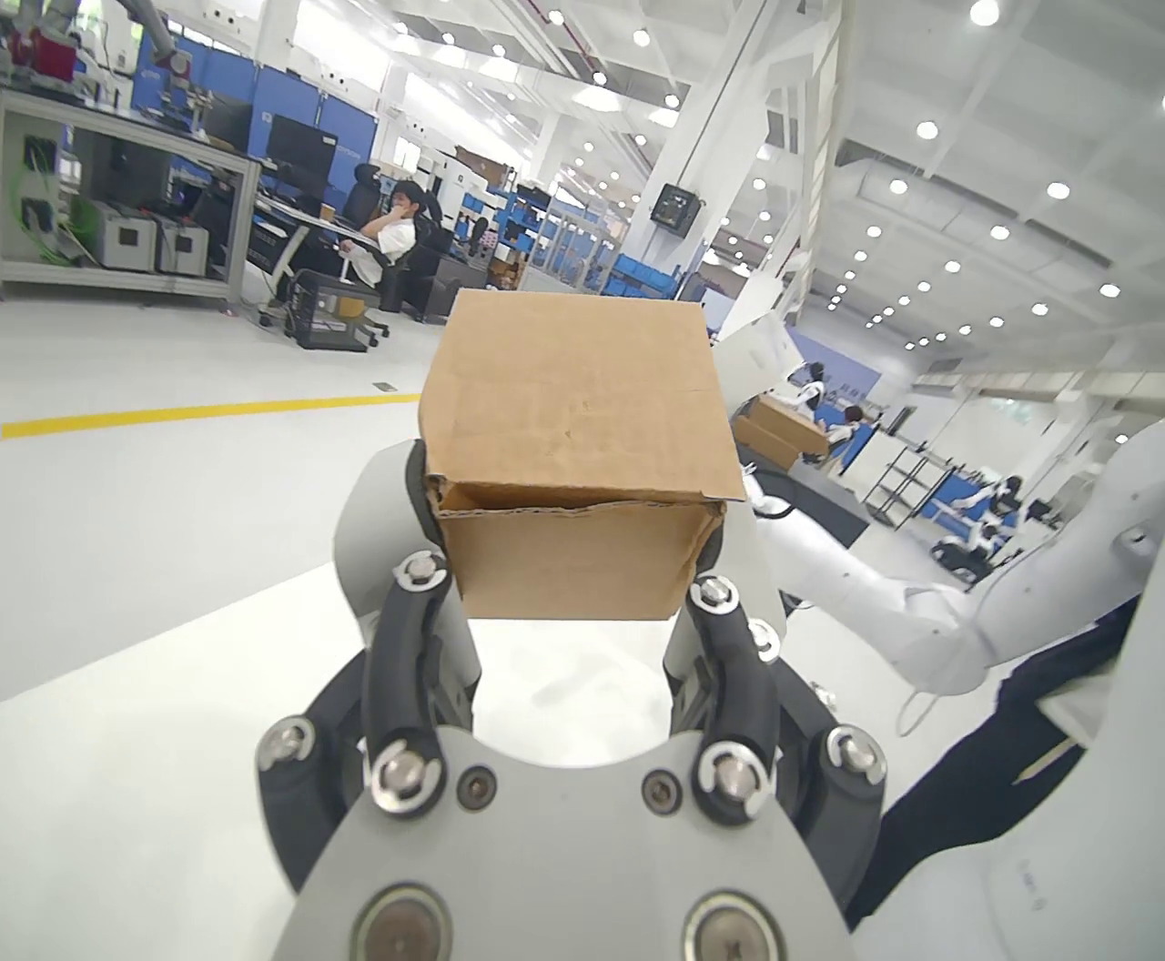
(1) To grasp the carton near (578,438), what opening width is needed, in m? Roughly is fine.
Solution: 0.07
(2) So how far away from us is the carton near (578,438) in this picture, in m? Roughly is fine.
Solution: 0.10
